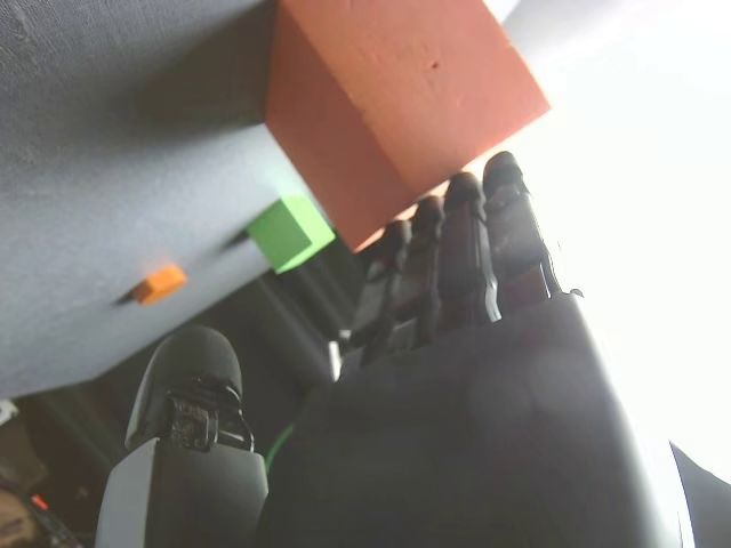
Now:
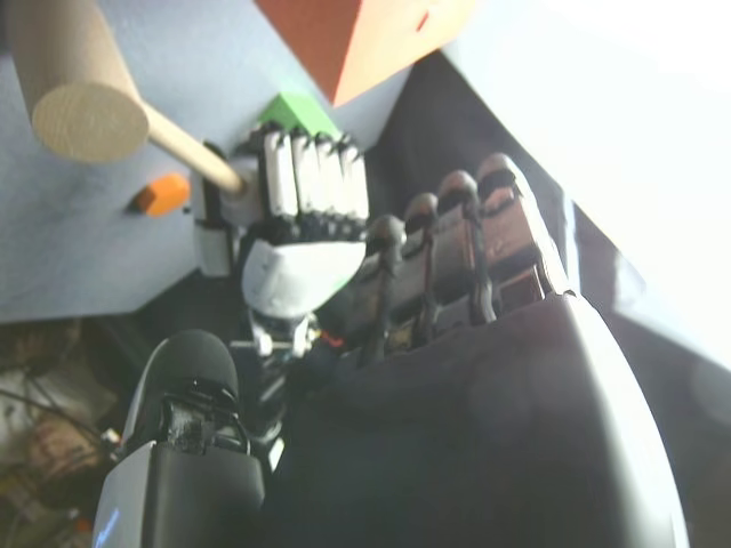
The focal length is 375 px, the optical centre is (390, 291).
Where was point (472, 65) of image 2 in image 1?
hidden
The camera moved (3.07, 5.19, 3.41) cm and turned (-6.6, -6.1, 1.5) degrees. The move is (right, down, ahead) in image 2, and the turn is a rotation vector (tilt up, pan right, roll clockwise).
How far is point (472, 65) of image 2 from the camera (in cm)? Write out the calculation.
Match in image 1: hidden, so can't triangulate
Depth ≈ 60.7 cm
